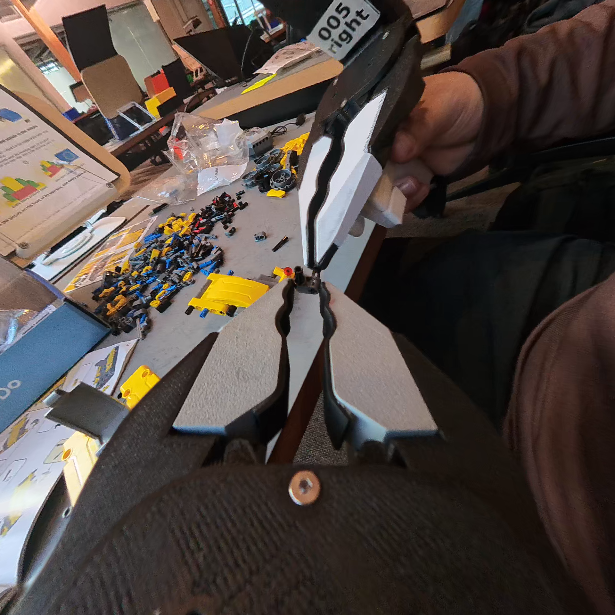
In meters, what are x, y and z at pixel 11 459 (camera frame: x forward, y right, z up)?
(0.218, -0.250, -0.128)

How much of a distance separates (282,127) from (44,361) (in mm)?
612

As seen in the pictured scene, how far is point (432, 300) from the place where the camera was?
28.6cm

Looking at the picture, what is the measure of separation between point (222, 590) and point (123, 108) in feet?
7.824

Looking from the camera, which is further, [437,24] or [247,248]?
[437,24]

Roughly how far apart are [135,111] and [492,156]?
2.321m

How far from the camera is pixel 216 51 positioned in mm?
859

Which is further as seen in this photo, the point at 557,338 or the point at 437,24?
the point at 437,24

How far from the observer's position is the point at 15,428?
0.817ft

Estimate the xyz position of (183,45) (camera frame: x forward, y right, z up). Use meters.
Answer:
(0.812, -0.392, 0.826)

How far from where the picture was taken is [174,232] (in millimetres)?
446

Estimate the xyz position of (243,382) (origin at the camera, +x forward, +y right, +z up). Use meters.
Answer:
(0.076, -0.019, -0.022)

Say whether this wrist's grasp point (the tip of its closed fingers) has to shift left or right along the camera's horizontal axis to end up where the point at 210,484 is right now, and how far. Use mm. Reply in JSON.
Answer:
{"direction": "left", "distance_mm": 19}

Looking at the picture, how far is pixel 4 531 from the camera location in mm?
172

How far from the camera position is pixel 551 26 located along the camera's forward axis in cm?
17.9

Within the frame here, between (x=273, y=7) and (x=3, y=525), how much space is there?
0.377m

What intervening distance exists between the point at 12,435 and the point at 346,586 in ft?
1.174

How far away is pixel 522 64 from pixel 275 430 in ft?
0.919

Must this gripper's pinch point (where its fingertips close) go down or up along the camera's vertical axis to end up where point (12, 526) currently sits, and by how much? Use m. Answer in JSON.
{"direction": "down", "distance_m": 0.161}

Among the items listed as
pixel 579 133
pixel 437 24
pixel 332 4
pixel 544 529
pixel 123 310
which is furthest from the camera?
pixel 437 24

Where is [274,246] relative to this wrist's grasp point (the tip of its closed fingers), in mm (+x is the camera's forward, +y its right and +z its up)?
(144, -37, 55)

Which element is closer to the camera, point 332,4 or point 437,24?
point 332,4

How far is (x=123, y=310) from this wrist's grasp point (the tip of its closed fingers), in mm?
284

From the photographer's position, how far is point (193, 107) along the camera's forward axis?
193.0 cm

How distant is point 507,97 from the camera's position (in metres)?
0.185

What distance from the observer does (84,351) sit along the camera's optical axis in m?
0.291

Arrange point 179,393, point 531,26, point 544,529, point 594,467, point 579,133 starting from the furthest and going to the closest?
point 531,26, point 579,133, point 594,467, point 179,393, point 544,529
